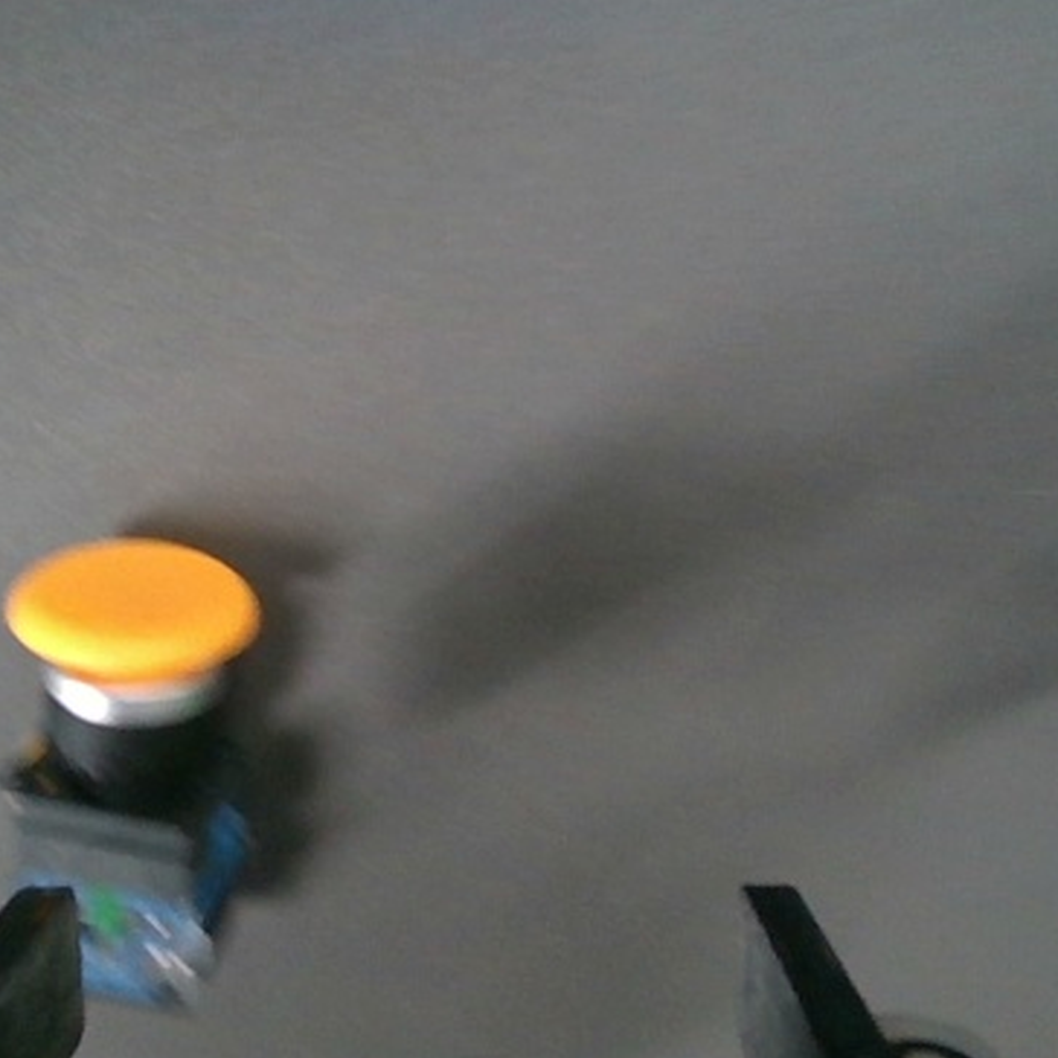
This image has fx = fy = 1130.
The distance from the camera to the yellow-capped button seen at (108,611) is 18.2 cm.
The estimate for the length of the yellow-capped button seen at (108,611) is 4.0 cm.
